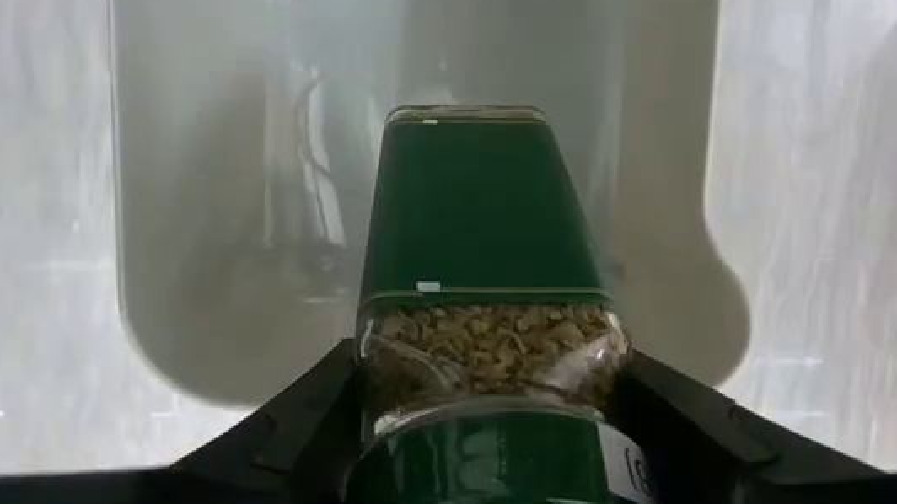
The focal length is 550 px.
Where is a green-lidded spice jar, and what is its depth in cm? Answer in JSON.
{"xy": [489, 486], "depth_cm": 6.5}
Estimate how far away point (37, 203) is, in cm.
20.7
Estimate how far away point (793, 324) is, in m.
0.213
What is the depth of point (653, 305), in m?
0.212
